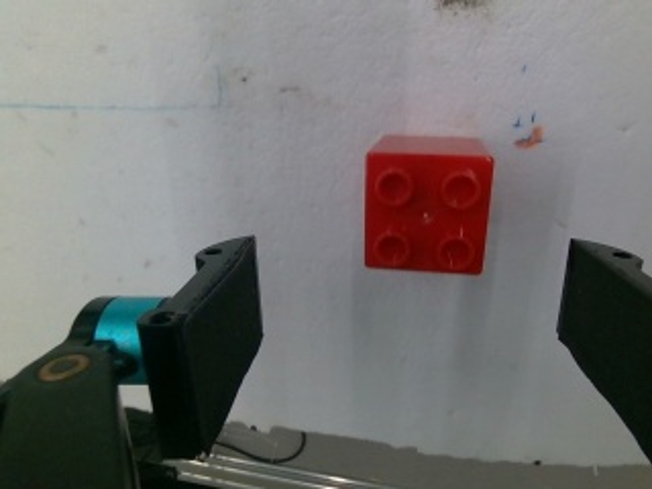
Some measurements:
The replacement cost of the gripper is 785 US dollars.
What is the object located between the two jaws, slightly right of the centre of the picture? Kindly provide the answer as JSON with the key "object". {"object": "red toy building brick"}
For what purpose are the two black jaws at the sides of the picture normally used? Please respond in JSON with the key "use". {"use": "gripping and holding objects"}
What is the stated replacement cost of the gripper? The stated replacement cost of the gripper is 785 US dollars.
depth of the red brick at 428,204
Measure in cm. 10.9 cm
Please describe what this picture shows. The picture shows a red toy building brick with four studs on a marked white surface, positioned between the two black jaws of a gripper.
